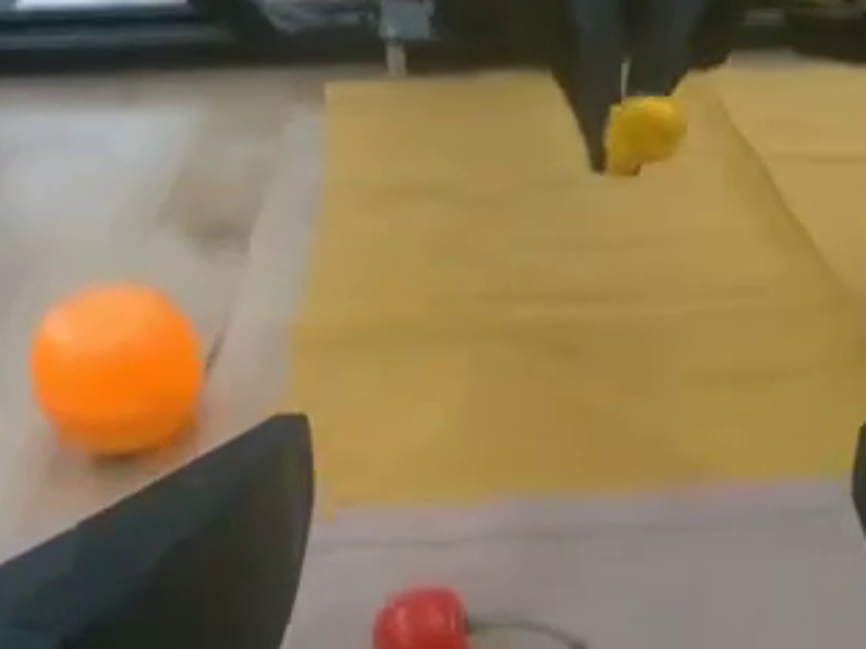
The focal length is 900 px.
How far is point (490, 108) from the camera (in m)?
0.50
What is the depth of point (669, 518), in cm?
27.2
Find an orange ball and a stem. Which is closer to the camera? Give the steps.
Orange ball: at (116, 364), depth ≈ 27.6 cm
Stem: at (562, 639), depth ≈ 24.4 cm
Comparison: 24.4 < 27.6
Answer: stem
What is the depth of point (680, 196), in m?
0.42
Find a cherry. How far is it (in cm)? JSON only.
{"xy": [422, 631], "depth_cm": 22.5}
